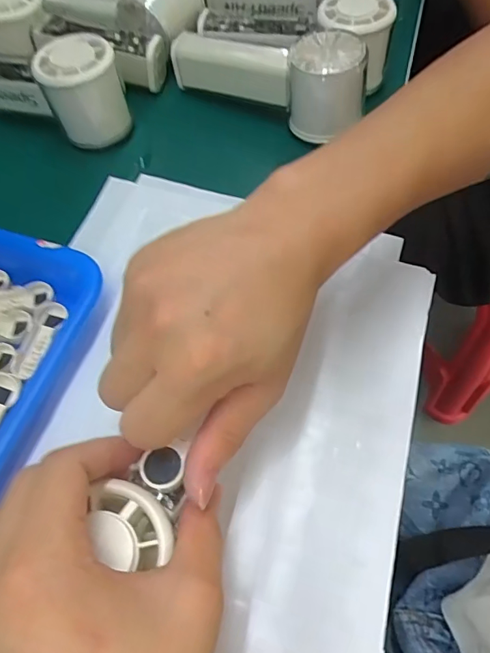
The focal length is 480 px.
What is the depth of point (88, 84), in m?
0.330
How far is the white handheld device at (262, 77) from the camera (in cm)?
36.6
